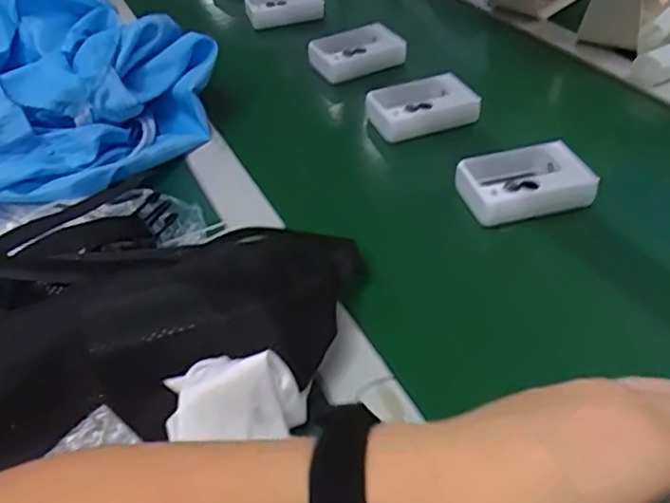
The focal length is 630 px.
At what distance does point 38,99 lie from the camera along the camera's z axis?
532 millimetres

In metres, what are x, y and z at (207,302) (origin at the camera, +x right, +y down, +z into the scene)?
(-0.074, 0.030, 0.366)

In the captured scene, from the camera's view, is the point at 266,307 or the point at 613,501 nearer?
the point at 613,501

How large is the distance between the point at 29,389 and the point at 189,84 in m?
0.361

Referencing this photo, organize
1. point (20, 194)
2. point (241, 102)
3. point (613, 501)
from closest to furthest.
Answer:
point (613, 501), point (20, 194), point (241, 102)

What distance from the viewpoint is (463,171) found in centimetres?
52.0

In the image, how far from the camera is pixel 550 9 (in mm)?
763

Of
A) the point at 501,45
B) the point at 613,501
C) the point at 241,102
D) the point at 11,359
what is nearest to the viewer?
the point at 613,501

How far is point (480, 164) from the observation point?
0.525 m

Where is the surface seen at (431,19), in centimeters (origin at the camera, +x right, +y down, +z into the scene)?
(13.3, -32.0, 86.5)

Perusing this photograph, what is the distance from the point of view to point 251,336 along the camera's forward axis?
14.63 inches

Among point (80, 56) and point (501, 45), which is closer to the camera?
point (80, 56)

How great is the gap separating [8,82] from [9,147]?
0.295 ft

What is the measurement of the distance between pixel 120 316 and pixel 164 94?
1.070ft

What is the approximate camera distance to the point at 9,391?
33.7 centimetres

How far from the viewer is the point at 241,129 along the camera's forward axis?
66.9 cm

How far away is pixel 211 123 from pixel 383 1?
0.464 meters

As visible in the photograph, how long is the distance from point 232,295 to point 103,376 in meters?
0.084

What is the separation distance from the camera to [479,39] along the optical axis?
0.818m

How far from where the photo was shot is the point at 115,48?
0.588 metres

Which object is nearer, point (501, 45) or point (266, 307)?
point (266, 307)

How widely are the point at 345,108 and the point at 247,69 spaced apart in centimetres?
12.2

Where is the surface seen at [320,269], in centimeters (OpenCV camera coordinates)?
(-1.0, 1.2, 42.1)
